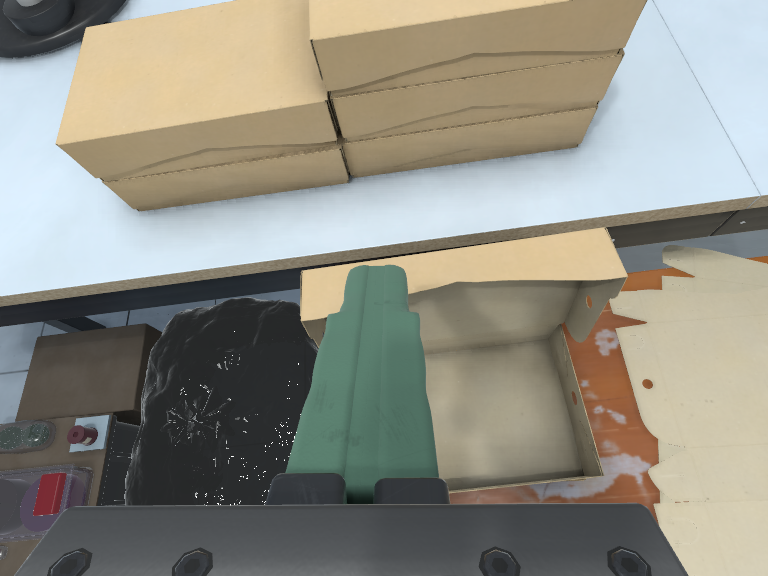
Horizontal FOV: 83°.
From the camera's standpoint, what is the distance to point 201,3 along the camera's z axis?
495 mm

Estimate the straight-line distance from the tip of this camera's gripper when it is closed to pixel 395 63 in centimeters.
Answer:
16.8

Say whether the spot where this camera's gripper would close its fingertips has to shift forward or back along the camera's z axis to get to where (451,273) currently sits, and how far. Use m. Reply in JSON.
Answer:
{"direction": "forward", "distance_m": 0.091}

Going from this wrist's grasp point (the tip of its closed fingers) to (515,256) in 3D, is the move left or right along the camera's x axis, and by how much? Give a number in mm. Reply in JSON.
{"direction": "right", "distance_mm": 81}

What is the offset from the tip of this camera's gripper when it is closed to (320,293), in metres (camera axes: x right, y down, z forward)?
(-0.036, 0.004, 0.095)

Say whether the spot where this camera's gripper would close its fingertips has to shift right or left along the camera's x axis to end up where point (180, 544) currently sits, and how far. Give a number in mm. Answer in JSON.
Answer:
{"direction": "left", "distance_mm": 23}

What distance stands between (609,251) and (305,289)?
0.181m

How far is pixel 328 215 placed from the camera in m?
0.354

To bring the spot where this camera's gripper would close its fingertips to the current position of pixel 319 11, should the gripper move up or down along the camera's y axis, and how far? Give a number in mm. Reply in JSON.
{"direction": "up", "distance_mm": 161}

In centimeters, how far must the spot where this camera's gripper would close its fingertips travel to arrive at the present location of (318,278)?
10.9

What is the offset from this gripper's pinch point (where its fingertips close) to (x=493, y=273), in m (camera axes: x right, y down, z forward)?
(0.067, -0.007, 0.087)

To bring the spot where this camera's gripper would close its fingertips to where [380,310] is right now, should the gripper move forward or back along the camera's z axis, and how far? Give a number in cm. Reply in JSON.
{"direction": "back", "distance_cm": 3.6}

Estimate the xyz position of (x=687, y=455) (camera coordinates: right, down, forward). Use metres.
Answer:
(0.271, 0.150, 0.390)

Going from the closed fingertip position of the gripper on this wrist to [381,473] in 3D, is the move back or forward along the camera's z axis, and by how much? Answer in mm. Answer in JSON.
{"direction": "back", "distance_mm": 92}

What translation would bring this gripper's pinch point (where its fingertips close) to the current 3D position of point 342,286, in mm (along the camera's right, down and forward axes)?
(-23, 0, 96)

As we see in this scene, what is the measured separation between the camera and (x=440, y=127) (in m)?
0.322

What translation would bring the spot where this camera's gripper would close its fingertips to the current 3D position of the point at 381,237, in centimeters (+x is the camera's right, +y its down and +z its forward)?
(0.0, -3.8, 17.2)

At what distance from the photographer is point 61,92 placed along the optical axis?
457 mm

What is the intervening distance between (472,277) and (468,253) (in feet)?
0.059

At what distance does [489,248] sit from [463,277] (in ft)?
0.088
